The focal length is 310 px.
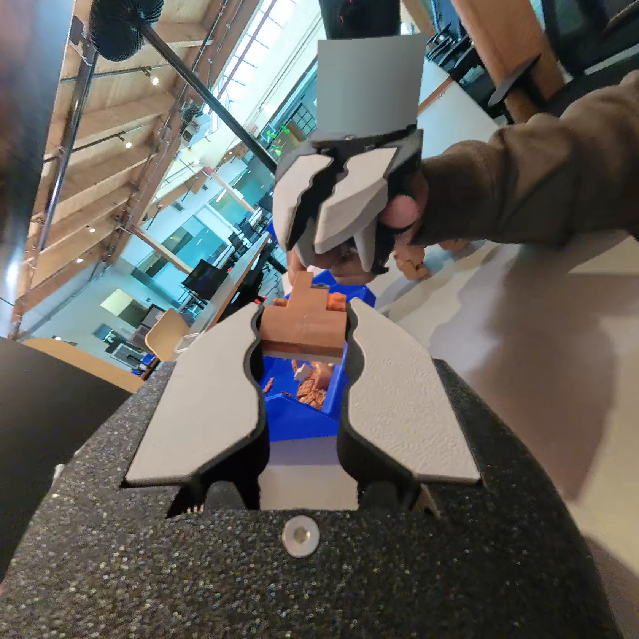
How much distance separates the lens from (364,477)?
0.07 metres

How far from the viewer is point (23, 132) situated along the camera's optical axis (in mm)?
2119

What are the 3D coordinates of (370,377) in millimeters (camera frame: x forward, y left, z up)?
(87, -14, -17)

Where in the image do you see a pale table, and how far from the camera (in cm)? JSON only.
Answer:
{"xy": [532, 337], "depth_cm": 26.5}

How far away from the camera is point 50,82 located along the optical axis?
187.8 centimetres

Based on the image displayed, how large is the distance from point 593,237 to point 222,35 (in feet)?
21.85

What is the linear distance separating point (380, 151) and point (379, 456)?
186 mm

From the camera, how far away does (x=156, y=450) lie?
65mm

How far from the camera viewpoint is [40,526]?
0.05 metres

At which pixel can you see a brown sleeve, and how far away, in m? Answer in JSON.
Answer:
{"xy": [540, 183], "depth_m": 0.267}

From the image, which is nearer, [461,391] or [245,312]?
[461,391]

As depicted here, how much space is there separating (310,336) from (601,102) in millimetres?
322

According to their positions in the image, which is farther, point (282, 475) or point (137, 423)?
point (282, 475)

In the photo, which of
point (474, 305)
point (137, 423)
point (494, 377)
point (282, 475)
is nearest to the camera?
point (137, 423)

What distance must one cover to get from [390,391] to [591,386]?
209 millimetres

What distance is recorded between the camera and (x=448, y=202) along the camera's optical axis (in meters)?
0.28

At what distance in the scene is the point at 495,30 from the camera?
127.0 centimetres

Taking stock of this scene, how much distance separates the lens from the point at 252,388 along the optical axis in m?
0.08

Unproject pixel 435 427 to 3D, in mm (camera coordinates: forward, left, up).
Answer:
(73, -27, -26)
